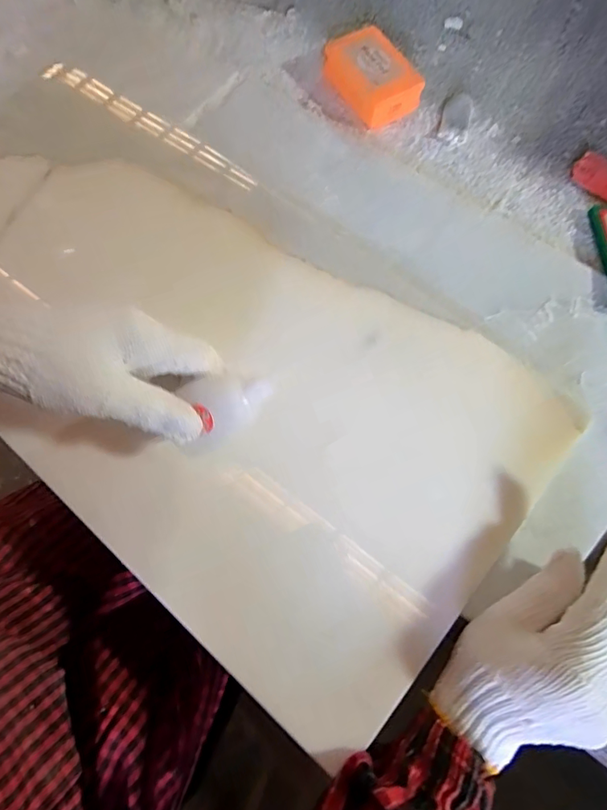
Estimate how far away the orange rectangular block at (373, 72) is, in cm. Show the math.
Opposite edges: (336, 37), (403, 117)
True size: about 10.5 cm
Size in the image = sqrt((403 - 336)^2 + (117 - 37)^2) = 104 px
Focal length: about 430 px
Distance from the camera = focal length * true size / size in the image = 430 * 10.5 / 104 = 43.4 cm
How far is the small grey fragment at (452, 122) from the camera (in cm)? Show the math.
Opposite edges: (461, 92), (448, 145)
True size: about 5.5 cm
Size in the image = sqrt((461 - 448)^2 + (145 - 92)^2) = 55 px
Distance from the camera = focal length * true size / size in the image = 430 * 5.5 / 55 = 43.0 cm
